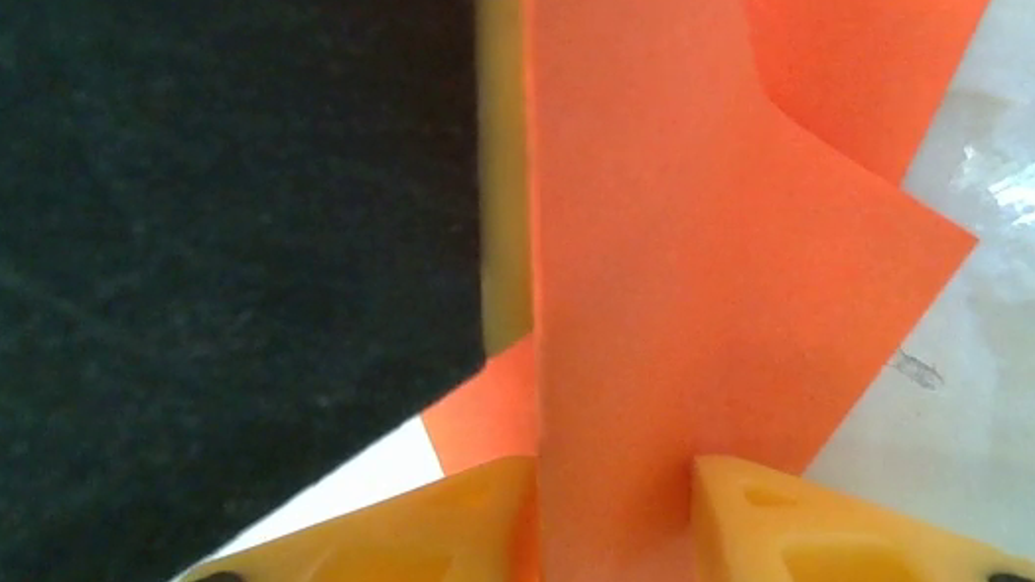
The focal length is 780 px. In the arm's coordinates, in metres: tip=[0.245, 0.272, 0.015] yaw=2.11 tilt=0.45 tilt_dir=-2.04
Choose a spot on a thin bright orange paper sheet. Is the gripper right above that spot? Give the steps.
Thin bright orange paper sheet: pixel (724, 294)
Where the gripper would land: (619, 492)
Gap right in the image ≈ 0.013 m
Gap up in the image ≈ 0.026 m
Image right, in the arm's axes = (cos(yaw), sin(yaw)) = (cos(2.11), sin(2.11)) = (-0.513, 0.858)
Image up, in the arm's axes = (-sin(yaw), cos(yaw)) = (-0.858, -0.513)
Move = gap right × image right + gap up × image up = 0.013 × (-0.513, 0.858) + 0.026 × (-0.858, -0.513) = (-0.029, -0.002) m
New position = tip + move = (0.245, 0.272) + (-0.029, -0.002) = (0.216, 0.270) m
Distance to move = √((-0.029)² + (-0.002)²) = 0.029 m
Lined up (within 0.02 m)? 0.029 ≥ 0.02, so no
